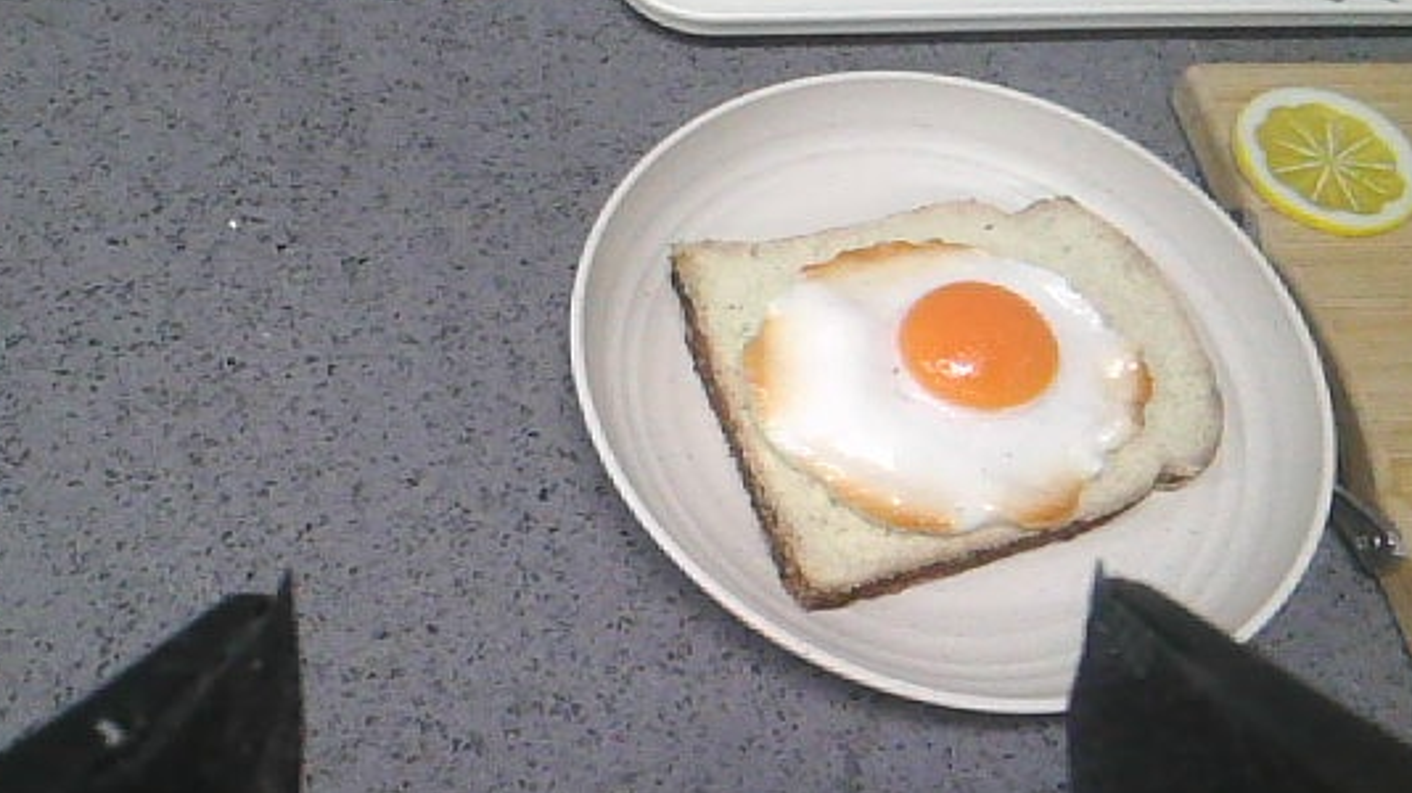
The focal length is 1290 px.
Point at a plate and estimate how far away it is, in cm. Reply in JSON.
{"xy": [828, 149], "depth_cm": 39.5}
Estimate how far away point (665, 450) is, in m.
0.335
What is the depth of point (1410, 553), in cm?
33.3
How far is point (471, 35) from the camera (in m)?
0.422
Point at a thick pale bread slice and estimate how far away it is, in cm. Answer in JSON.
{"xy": [834, 556], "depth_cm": 31.0}
